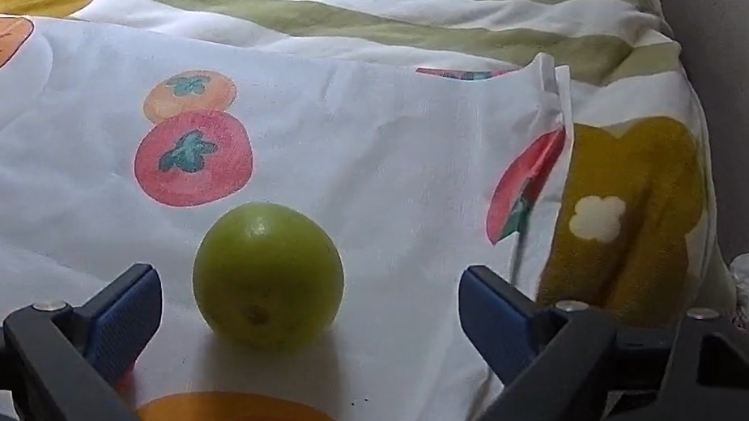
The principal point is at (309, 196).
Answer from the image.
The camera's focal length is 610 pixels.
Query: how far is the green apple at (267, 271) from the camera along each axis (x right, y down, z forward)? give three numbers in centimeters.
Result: (-1.2, 4.3, 18.7)
